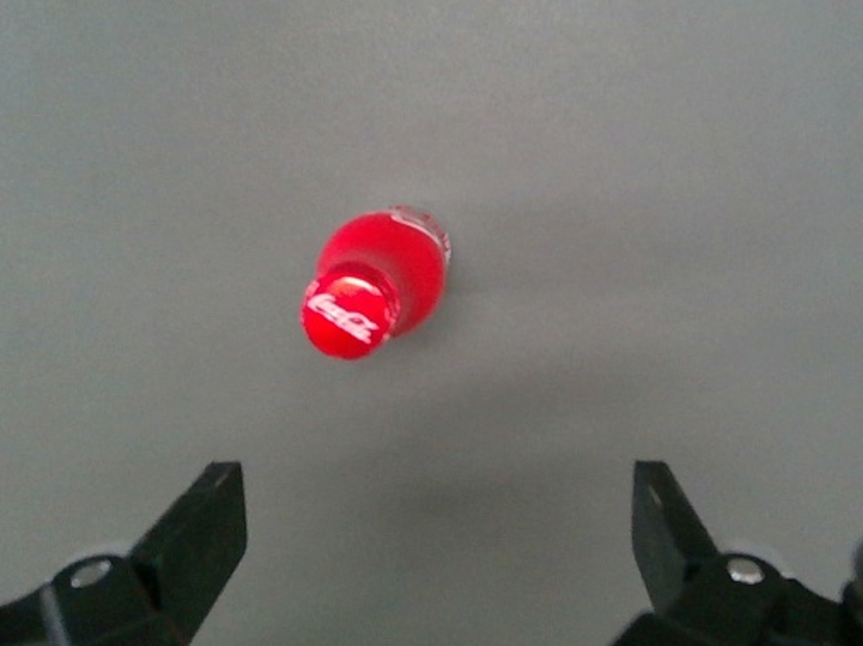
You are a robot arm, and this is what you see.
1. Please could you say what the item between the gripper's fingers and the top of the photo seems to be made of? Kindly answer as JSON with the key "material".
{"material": "plastic"}
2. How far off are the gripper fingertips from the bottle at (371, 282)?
The gap is 5.9 cm.
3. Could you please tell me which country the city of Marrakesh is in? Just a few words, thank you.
Morocco
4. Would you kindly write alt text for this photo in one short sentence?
A robot gripper is positioned near a Coca-Cola bottle on a plain grey surface.
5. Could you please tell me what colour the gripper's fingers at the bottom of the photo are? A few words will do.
Black
